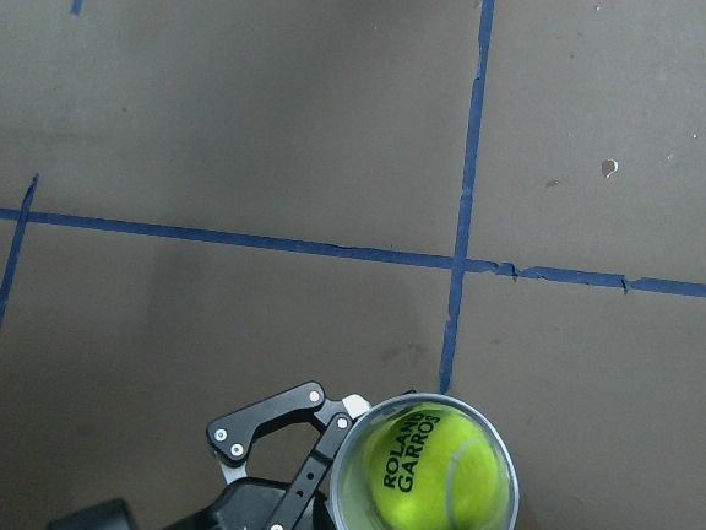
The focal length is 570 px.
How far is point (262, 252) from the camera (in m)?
0.480
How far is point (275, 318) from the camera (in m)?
0.469
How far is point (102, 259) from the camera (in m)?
0.501
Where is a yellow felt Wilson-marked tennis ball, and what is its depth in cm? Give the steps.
Position in the image: (438, 490)
Opposite edges: (378, 512), (492, 450)
Size in pixels = sqrt((492 - 378)**2 + (512 - 450)**2) = 130 px
Real size ~ 5.9 cm
Depth = focal length * real size / size in pixels = 570 * 5.9 / 130 = 25.9 cm
